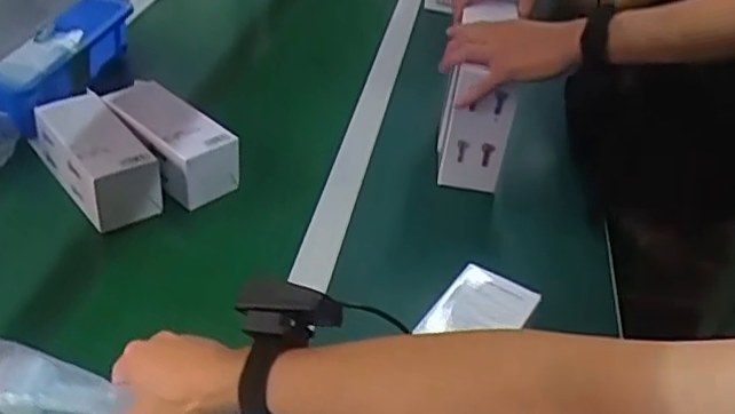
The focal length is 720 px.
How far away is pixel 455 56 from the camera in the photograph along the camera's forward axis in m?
0.778

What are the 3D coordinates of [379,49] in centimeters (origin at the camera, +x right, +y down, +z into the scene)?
(2.2, -28.4, 130.5)

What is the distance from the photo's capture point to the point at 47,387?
0.521 meters

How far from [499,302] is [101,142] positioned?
42.7cm

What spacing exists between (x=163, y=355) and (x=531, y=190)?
1.720 ft

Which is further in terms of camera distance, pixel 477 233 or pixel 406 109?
pixel 477 233

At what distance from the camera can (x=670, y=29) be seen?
679 millimetres

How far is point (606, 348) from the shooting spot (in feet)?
1.136

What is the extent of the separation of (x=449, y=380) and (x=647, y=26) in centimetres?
45.4

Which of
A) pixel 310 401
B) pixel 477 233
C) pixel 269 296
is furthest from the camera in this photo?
pixel 477 233

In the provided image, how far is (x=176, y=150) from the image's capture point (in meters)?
0.746

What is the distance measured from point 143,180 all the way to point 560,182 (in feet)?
1.576

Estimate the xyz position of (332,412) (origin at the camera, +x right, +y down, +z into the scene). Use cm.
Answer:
(-2.0, 11.8, 41.5)

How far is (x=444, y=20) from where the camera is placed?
3.801 ft

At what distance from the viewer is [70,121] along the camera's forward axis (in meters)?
0.742

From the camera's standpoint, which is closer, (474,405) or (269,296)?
(474,405)

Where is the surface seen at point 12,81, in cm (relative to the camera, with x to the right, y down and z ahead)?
(-38.5, -13.6, 78.3)

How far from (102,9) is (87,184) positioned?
32.9 cm

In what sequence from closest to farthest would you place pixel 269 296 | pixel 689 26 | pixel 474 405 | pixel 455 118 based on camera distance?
pixel 474 405, pixel 269 296, pixel 689 26, pixel 455 118

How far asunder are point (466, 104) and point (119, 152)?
1.192ft

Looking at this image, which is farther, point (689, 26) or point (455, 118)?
point (455, 118)

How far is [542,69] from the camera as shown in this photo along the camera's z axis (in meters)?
0.733

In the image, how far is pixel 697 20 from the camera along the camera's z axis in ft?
2.185
